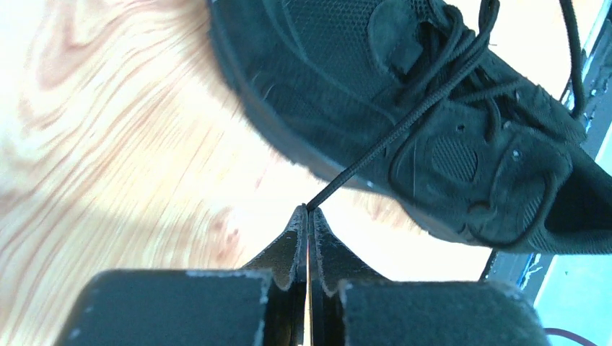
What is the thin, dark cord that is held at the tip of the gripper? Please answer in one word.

Shoelace

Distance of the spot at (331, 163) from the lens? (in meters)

0.167 m

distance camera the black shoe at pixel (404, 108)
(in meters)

0.137 m

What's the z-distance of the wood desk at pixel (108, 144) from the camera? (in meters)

0.147 m

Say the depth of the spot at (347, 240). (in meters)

0.228 m

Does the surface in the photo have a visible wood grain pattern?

Yes, the surface shows a wood grain pattern.

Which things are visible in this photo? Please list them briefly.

A black shoe, its laces, a wooden surface and a gripper.

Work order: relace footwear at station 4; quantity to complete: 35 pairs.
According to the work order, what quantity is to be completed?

The quantity to be completed is 35 pairs.

